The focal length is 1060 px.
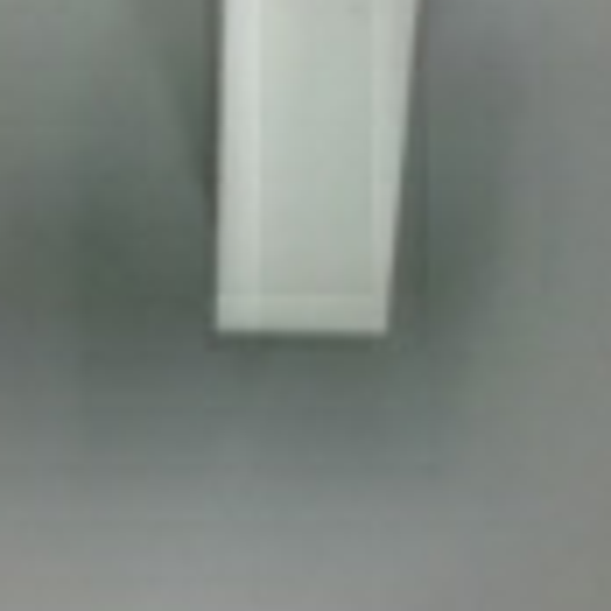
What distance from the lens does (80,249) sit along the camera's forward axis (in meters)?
0.154

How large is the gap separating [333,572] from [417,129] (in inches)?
2.92

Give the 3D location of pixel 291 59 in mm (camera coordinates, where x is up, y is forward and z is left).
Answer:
(25, 106, 1)

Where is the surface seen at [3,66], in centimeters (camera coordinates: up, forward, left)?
(3.2, 14.5, 4.1)

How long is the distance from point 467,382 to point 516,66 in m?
0.049

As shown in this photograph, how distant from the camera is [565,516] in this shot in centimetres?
17.6

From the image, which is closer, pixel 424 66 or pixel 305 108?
pixel 305 108

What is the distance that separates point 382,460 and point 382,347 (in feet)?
0.064

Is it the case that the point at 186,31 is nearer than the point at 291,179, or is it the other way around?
the point at 291,179

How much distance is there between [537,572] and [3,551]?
87 millimetres

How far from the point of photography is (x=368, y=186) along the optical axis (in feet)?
0.365

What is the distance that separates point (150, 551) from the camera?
17.2 centimetres

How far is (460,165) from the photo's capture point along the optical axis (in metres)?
0.155

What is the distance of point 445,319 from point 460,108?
0.032 m

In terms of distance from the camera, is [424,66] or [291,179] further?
[424,66]

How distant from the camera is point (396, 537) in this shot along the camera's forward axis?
175mm

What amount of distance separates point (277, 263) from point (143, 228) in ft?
0.150

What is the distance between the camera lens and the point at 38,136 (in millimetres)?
149

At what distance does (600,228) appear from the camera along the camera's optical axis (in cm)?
16.0

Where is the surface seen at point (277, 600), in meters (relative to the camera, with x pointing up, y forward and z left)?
(-0.049, 0.177, 0.005)

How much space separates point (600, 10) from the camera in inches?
5.87
